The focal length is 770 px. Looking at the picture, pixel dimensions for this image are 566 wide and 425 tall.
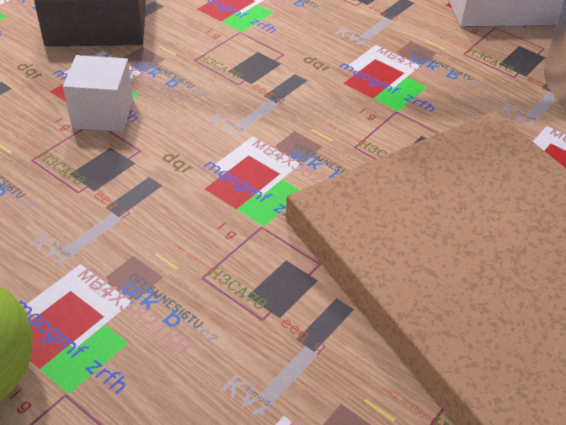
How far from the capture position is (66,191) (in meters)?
0.520

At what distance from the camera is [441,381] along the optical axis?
40.4 cm

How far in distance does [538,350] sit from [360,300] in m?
0.104

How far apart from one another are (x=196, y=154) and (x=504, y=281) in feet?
0.763

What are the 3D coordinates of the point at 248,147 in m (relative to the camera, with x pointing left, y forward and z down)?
(0.025, 0.557, -0.047)

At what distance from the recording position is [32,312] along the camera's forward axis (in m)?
0.451

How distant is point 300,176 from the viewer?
21.20 inches

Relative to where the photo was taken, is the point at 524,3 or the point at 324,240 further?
the point at 524,3

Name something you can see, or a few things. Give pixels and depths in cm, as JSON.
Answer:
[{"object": "cube", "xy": [98, 93], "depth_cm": 54.1}]

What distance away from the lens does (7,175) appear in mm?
529

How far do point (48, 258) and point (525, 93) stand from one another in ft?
1.275

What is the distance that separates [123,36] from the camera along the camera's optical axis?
0.633 metres

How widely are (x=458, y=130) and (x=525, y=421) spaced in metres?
0.229

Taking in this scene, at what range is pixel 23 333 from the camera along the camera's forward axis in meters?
0.390

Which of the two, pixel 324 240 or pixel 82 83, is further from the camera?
pixel 82 83

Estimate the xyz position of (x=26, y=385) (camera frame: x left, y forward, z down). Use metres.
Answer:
(0.138, 0.418, 0.093)

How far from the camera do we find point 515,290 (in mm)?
444

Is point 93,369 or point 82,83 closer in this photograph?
point 93,369
